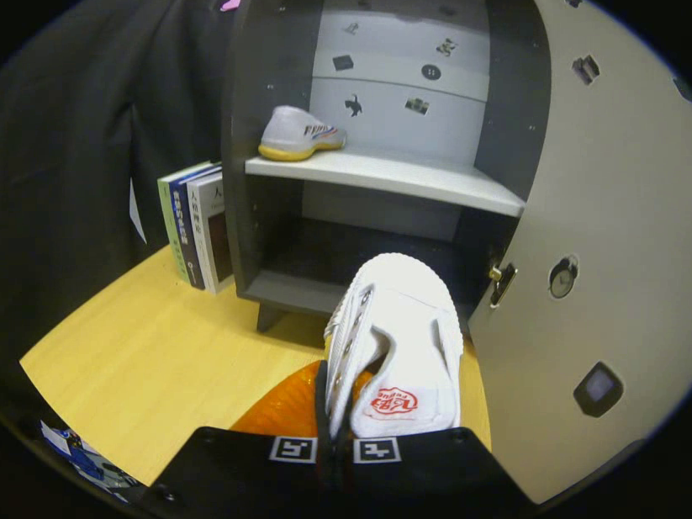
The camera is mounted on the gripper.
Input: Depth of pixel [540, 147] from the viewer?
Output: I'd say 229 mm.
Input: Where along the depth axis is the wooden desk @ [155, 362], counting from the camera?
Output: Approximately 336 mm.
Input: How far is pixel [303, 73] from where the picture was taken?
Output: I'd say 377 mm.
